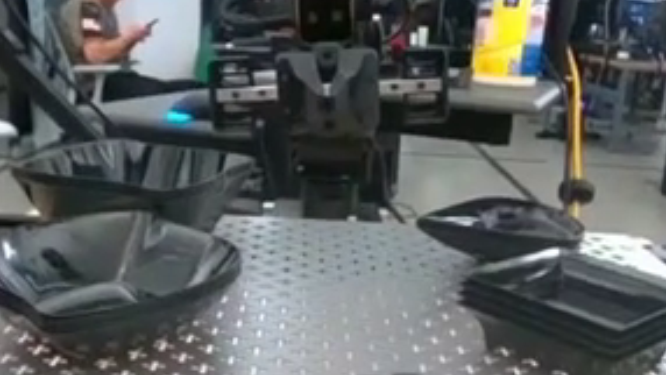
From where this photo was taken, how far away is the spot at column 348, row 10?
59.5 cm
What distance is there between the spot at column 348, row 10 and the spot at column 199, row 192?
31.4 cm
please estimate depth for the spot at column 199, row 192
32.0 cm
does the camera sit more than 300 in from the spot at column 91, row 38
nope
